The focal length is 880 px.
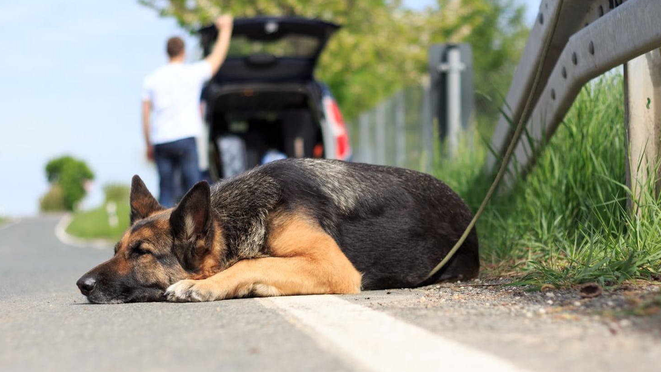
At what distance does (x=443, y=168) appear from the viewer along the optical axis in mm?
9915

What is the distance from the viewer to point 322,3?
25.4 meters

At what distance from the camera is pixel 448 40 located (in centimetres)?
3279

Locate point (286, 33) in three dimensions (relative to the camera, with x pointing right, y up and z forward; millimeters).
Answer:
(-562, 1949, 11287)

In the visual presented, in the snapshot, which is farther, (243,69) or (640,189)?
(243,69)

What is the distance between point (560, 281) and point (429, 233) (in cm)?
128

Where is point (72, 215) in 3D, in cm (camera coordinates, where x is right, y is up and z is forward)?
(-1495, -170, 5099)

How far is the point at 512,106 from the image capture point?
290 inches

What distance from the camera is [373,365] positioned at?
290 cm

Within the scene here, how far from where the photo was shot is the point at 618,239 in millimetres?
5458

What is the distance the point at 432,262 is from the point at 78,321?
2.47m

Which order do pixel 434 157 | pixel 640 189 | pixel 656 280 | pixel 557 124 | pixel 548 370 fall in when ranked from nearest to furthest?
1. pixel 548 370
2. pixel 656 280
3. pixel 640 189
4. pixel 557 124
5. pixel 434 157

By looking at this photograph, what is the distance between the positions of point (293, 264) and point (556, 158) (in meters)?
2.76

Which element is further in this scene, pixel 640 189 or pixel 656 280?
pixel 640 189

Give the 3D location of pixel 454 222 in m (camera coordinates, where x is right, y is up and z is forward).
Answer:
(0.87, -0.25, 6.17)

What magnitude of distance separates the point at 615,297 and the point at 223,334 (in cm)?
188

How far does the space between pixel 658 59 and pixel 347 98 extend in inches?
931

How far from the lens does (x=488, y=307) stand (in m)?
4.32

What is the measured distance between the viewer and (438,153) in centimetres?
1049

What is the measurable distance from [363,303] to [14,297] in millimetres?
2810

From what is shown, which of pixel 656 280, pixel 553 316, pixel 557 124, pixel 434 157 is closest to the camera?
pixel 553 316

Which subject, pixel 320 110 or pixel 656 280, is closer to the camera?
pixel 656 280

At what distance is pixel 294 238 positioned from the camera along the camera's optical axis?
522 centimetres
